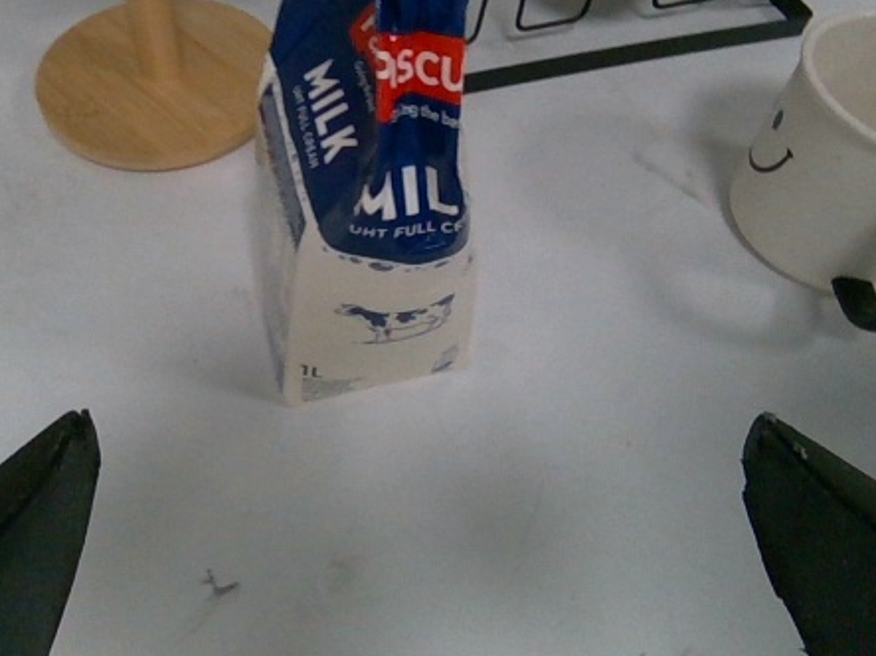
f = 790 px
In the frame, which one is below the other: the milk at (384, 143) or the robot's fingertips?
the robot's fingertips
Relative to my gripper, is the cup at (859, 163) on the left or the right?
right
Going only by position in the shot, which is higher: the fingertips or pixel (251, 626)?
the fingertips
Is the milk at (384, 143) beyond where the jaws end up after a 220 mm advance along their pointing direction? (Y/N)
N
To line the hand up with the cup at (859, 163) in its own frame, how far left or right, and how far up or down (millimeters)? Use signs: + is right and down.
[182, 45]
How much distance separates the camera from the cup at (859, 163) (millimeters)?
284
